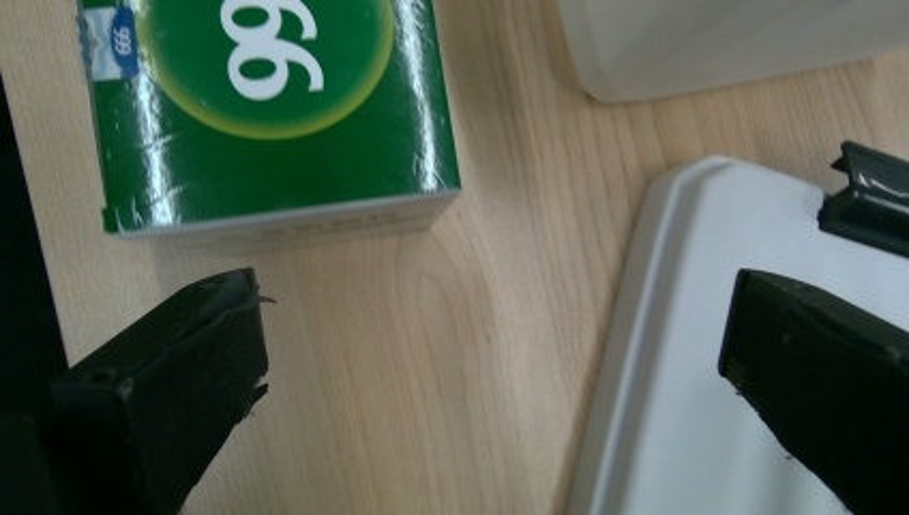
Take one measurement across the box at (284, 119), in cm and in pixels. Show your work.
Physical size ≈ 7.4 cm
Edges: (95, 119), (449, 119)
Size in pixels = 449 - 95 = 354 px
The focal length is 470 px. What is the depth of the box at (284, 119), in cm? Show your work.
Distance from the camera = focal length · physical size / size in pixels = 470 · 7.4 / 354 = 9.8 cm
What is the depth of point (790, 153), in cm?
20.6
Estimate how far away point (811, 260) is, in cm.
17.3
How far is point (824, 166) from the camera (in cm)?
20.8
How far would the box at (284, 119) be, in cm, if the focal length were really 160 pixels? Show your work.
Distance from the camera = focal length · physical size / size in pixels = 160 · 7.4 / 354 = 3.3 cm
